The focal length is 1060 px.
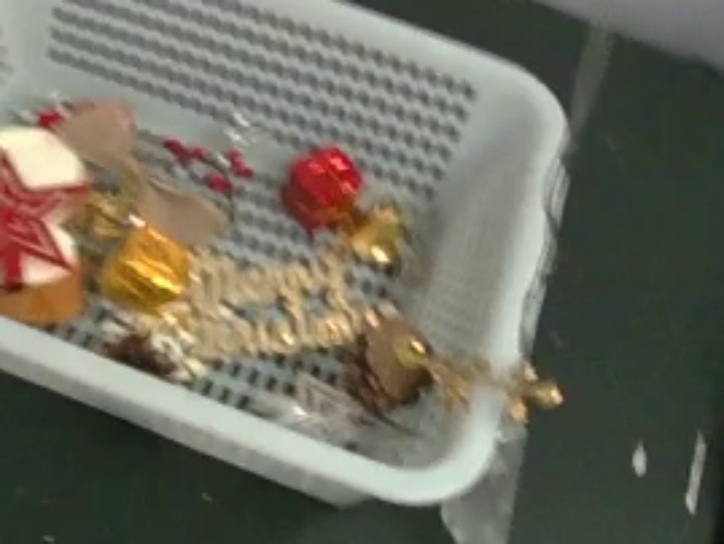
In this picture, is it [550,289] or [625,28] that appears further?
[625,28]

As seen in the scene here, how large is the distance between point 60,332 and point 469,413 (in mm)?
217

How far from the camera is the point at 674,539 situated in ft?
1.818

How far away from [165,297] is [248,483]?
0.099 metres

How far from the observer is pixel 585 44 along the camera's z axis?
2.527 ft

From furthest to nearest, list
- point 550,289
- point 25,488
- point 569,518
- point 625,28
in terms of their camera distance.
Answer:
point 625,28 → point 550,289 → point 569,518 → point 25,488

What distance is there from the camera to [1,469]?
492mm

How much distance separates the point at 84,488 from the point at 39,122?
0.221 metres

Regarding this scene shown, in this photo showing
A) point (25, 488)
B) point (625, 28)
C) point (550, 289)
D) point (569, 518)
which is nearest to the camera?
point (25, 488)

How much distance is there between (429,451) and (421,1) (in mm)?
412

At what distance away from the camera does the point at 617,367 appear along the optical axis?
60.7 centimetres

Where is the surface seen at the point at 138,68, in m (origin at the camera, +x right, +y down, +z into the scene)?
(-0.133, -0.121, 0.615)

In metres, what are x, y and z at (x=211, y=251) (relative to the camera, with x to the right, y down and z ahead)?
(-0.084, -0.012, 0.581)

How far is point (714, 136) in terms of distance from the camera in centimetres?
74.1

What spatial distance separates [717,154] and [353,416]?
1.167ft

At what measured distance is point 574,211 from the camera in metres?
0.671

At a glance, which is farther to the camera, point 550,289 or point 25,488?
point 550,289

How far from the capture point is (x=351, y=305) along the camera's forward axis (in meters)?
0.580

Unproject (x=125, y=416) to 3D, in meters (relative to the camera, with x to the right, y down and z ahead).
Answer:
(-0.113, 0.068, 0.503)

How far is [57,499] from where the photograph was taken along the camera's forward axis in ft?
1.609

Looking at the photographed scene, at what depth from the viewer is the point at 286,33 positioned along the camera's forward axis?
0.583 meters

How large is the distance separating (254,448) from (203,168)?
0.235 meters
